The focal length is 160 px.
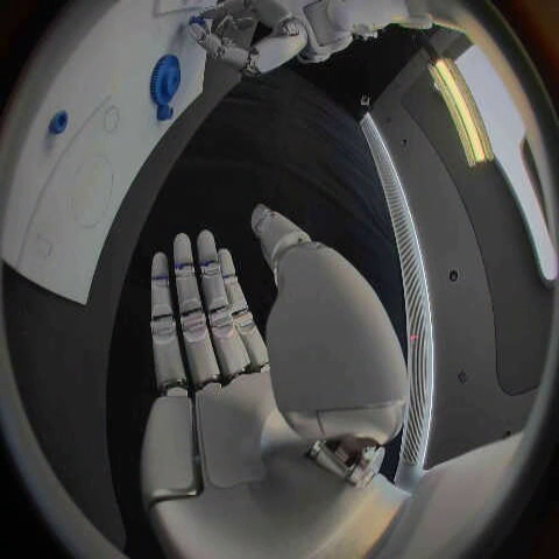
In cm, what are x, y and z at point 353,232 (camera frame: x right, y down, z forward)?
(57.4, -27.3, 105.5)

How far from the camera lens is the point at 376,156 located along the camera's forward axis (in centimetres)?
170.1

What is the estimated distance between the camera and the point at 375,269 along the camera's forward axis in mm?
1091

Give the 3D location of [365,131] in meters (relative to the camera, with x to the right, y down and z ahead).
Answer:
(1.458, -1.925, 1.872)

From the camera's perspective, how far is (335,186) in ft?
3.578

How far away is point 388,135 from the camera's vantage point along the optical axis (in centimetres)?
149.8

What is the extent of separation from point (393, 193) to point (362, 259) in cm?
117.3

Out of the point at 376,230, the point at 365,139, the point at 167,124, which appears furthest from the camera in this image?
the point at 365,139

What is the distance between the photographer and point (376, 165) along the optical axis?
5.607 feet

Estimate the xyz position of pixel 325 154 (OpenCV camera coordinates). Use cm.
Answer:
(42.9, -85.4, 114.7)

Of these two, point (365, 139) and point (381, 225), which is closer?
point (381, 225)

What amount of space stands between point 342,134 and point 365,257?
4.328ft

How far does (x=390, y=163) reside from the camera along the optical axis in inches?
59.51

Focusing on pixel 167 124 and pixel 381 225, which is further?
pixel 381 225

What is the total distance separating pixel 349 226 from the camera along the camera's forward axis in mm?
1051

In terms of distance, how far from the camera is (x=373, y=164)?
1.653m

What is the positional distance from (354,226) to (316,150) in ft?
1.920

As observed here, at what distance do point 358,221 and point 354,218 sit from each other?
0.146 ft

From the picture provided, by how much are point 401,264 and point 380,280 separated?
593 millimetres

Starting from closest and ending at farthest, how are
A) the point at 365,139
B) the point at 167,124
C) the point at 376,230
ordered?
the point at 167,124
the point at 376,230
the point at 365,139

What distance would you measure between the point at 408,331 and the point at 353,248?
3.042ft

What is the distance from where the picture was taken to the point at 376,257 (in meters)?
1.135

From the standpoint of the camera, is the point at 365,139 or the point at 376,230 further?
the point at 365,139
